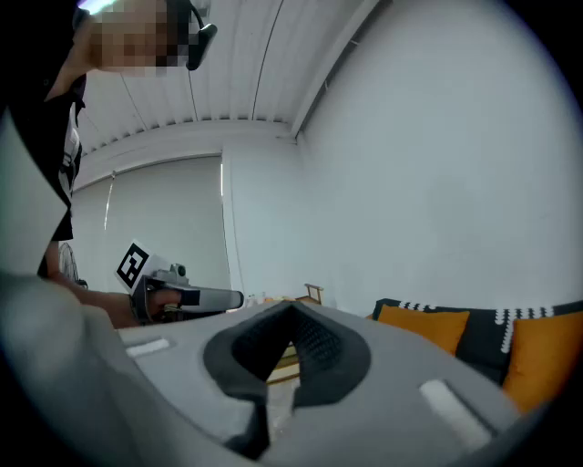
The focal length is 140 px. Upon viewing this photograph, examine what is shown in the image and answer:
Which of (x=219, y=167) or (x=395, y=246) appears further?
(x=219, y=167)

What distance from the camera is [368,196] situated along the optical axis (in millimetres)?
975

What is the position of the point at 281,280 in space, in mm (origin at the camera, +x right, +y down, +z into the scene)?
(-121, 500, 1336)

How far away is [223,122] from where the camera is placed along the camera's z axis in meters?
1.504

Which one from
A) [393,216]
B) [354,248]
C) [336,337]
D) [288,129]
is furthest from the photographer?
[288,129]

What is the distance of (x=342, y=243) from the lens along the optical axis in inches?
50.64

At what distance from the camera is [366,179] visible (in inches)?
38.20

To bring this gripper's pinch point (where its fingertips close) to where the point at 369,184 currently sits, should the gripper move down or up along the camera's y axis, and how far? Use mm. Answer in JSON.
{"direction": "up", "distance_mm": 405}

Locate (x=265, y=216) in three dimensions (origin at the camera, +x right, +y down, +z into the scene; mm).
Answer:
(-301, -148, 1437)

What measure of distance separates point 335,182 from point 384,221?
0.640 m

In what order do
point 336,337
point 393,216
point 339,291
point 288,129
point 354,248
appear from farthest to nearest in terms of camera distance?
point 288,129 → point 339,291 → point 354,248 → point 393,216 → point 336,337

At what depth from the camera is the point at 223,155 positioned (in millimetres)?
1441

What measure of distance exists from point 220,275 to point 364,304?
135.6 centimetres

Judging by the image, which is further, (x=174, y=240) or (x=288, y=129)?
(x=288, y=129)

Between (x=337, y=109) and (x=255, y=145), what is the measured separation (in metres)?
1.086

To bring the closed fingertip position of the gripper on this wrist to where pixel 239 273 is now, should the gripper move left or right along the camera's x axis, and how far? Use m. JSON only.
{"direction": "left", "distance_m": 0.503}

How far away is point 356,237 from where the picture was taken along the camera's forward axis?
1118 mm

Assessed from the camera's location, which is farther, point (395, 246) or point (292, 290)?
point (292, 290)

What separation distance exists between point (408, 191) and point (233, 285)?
5.027ft

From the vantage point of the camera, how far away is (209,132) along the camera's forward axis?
4.657 feet

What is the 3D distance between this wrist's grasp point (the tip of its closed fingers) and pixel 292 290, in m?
1.361

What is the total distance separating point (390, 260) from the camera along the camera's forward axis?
0.834 metres

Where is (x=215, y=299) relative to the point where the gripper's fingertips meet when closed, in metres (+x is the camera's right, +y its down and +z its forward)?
(-0.098, 0.039, 0.052)

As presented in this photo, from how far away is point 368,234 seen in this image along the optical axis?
100.4 cm

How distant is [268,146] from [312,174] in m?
0.726

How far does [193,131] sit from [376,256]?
2483 mm

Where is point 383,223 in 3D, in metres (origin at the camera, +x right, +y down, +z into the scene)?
(0.632, -0.047, 0.872)
